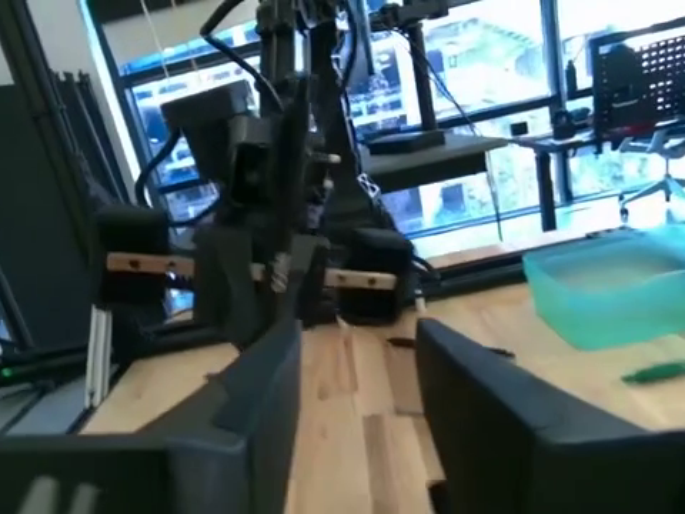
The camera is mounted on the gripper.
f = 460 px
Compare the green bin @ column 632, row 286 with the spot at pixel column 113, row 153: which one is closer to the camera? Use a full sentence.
In the depth comparison of the green bin @ column 632, row 286 and the spot at pixel column 113, row 153, the closer one is the green bin @ column 632, row 286.

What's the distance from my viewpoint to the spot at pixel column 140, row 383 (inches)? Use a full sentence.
In camera coordinates, the spot at pixel column 140, row 383 has a depth of 22.7 inches.

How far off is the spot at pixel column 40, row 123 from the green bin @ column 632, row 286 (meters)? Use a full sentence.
The distance separating the green bin @ column 632, row 286 and the spot at pixel column 40, row 123 is roughly 0.678 meters.

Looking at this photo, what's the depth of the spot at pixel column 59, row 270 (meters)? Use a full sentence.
The depth of the spot at pixel column 59, row 270 is 2.507 meters.

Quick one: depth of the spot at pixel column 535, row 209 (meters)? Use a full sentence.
Measured from the camera, the spot at pixel column 535, row 209 is 3.408 meters away.

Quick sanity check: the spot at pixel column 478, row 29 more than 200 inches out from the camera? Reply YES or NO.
NO

